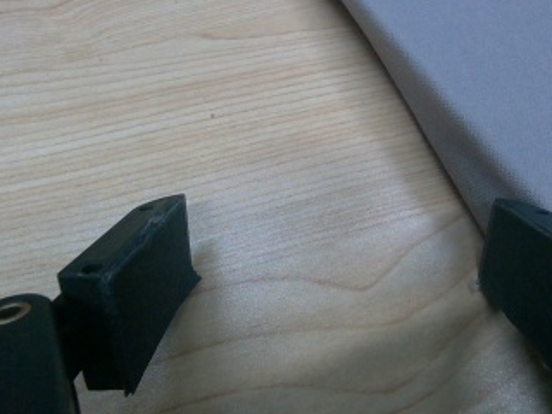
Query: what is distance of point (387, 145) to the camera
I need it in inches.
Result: About 4.7 in.
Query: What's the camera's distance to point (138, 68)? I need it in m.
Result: About 0.140 m.
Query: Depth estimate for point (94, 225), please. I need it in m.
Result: About 0.112 m.
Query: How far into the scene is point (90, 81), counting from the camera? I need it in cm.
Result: About 13.9 cm.
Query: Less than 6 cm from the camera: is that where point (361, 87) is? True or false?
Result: False.
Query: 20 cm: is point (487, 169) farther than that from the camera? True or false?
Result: False.
